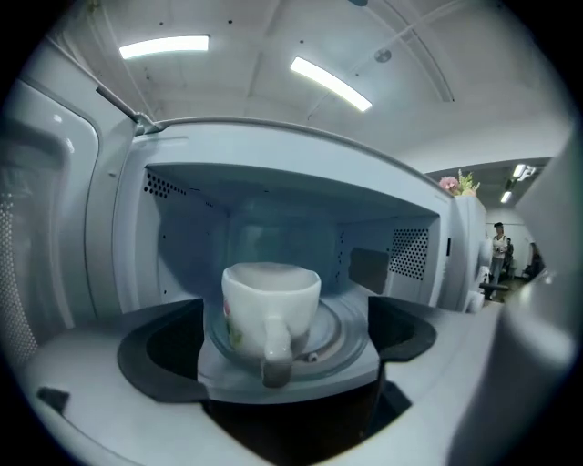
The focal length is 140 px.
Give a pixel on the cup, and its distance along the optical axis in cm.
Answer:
[270, 300], 10.7 cm

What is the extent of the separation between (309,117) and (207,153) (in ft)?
13.253

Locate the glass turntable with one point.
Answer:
(343,330)

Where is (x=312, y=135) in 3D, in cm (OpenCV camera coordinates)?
(1.5, -6.7, 8.1)

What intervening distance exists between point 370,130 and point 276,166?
13.382 feet

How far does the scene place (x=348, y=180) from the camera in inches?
3.46

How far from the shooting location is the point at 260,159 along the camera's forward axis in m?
0.078

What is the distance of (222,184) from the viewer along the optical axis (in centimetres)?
11.5

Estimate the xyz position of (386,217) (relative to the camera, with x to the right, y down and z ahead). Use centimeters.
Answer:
(15.0, -2.5, 19.1)

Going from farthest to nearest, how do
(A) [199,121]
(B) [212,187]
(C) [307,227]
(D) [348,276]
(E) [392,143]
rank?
(E) [392,143], (C) [307,227], (D) [348,276], (B) [212,187], (A) [199,121]

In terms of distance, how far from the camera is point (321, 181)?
0.092 meters

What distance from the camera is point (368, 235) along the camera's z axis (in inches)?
9.76

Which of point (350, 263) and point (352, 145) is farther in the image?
point (350, 263)

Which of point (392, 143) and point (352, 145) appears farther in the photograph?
point (392, 143)

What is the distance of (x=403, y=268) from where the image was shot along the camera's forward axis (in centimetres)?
16.0

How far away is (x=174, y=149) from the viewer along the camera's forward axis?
0.067 metres

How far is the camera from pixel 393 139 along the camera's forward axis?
7.301 feet

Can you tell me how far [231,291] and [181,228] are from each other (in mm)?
96

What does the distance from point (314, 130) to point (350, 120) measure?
409.7 centimetres
